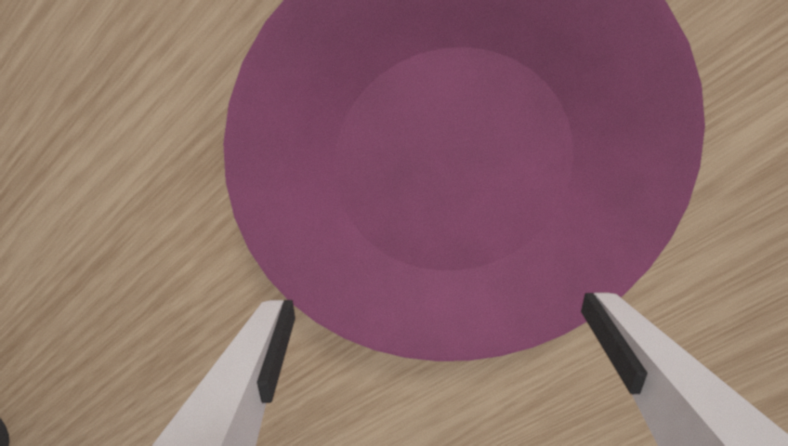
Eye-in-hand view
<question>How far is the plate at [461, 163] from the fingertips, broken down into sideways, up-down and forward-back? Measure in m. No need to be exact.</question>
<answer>Should be 0.02 meters to the right, 0.00 meters up and 0.08 meters forward.</answer>
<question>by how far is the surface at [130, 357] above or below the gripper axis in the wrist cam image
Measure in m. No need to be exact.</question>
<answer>Moving 0.11 meters down aligns it.</answer>
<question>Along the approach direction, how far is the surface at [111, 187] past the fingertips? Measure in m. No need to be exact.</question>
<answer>0.09 meters ahead.</answer>
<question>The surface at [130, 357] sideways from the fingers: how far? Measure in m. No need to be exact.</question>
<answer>Estimate: 0.15 meters to the left.</answer>
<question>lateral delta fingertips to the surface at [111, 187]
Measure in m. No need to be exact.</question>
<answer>Close to 0.13 meters to the left.</answer>
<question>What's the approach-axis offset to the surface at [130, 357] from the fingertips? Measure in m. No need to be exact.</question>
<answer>0.09 meters in the pointing direction.</answer>
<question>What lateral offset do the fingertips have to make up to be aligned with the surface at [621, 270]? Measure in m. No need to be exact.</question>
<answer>Close to 0.08 meters to the right.</answer>
